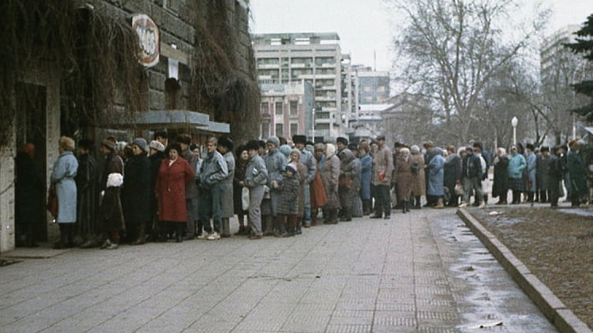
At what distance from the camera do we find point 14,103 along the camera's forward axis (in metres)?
12.3

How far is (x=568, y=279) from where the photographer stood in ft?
31.6

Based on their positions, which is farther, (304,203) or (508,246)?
(304,203)

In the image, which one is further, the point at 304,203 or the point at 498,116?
the point at 498,116

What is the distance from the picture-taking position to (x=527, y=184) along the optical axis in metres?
25.3

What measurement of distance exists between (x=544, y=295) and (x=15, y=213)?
342 inches

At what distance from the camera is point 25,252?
1316 cm

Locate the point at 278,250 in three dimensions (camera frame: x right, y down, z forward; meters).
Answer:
(-0.29, 1.37, 13.66)

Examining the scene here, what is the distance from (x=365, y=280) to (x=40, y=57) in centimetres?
620

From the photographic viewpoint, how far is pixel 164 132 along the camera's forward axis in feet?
55.4

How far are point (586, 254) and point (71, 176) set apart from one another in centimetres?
795

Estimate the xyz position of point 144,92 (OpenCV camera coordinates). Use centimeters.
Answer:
(-316, -153, 1733)

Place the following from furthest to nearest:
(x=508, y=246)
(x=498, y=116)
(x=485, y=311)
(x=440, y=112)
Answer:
(x=498, y=116) → (x=440, y=112) → (x=508, y=246) → (x=485, y=311)

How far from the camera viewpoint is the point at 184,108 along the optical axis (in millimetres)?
20988

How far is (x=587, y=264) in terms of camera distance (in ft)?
35.5

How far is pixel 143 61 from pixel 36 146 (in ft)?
9.66

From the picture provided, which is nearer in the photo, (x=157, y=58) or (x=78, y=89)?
(x=78, y=89)

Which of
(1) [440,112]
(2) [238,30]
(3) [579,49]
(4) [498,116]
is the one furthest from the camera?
(4) [498,116]

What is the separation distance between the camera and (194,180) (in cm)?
1543

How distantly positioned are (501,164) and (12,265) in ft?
54.5

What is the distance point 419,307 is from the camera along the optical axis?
8.66m

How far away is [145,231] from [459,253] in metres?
5.53

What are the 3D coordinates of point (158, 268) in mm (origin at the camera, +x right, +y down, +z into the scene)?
(-1895, 1398, 11504)
